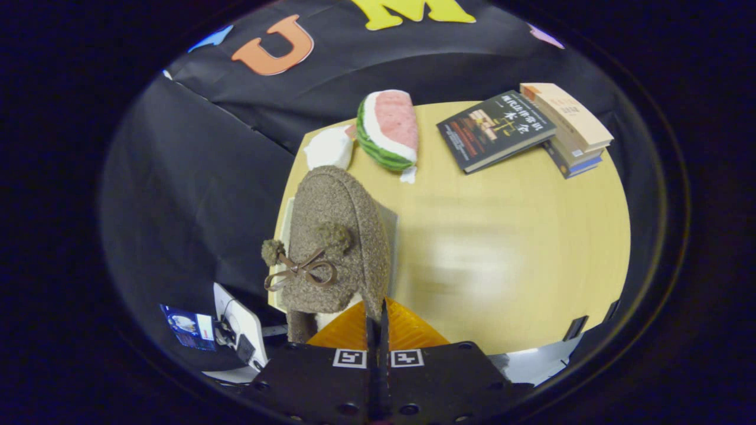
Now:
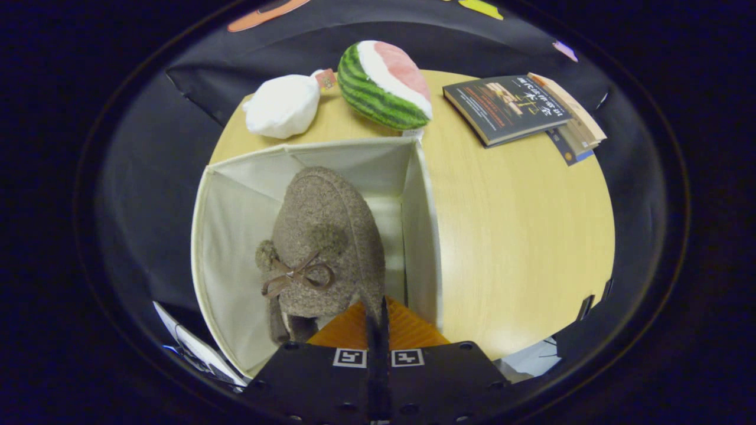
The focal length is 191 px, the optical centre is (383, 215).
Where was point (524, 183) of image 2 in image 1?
[499, 201]
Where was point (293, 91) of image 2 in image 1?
[331, 146]
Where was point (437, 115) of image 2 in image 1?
[431, 151]
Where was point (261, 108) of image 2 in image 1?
[313, 157]
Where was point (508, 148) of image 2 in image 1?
[489, 171]
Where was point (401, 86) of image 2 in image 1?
[389, 141]
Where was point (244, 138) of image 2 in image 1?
[307, 171]
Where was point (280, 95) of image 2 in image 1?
[323, 148]
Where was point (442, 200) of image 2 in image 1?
[422, 217]
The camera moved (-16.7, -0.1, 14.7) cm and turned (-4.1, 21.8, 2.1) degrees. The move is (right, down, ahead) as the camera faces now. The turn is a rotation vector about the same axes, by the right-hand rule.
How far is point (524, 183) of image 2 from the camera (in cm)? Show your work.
In image 1: (499, 201)
Lens distortion: too large to triangulate
Depth ≈ 28.5 cm
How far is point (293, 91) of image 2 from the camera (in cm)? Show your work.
In image 1: (331, 146)
Lens distortion: too large to triangulate
Depth ≈ 22.9 cm
